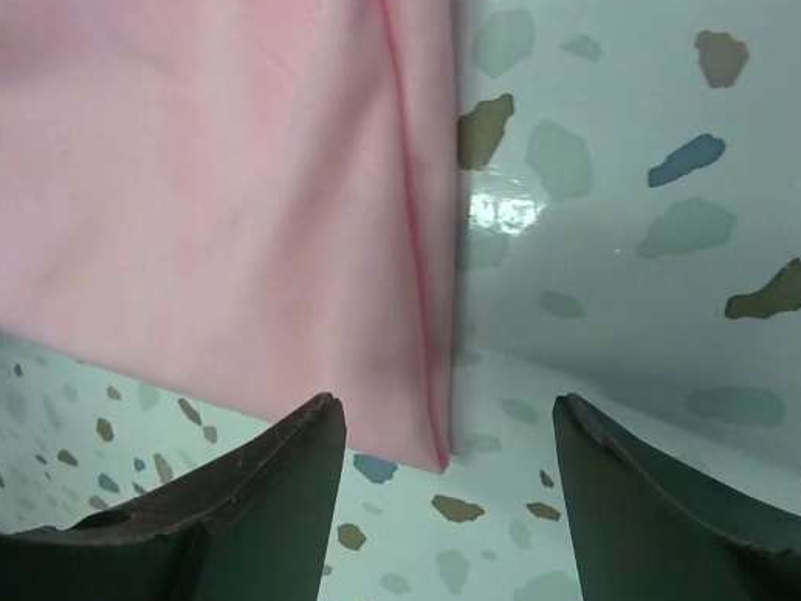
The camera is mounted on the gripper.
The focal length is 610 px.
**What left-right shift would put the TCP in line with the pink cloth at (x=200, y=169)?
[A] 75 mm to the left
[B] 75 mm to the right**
[A]

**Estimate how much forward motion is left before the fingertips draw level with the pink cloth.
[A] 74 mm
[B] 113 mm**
[A]

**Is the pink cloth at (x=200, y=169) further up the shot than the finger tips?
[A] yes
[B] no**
[A]

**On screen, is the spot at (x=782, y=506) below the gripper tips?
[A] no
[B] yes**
[B]

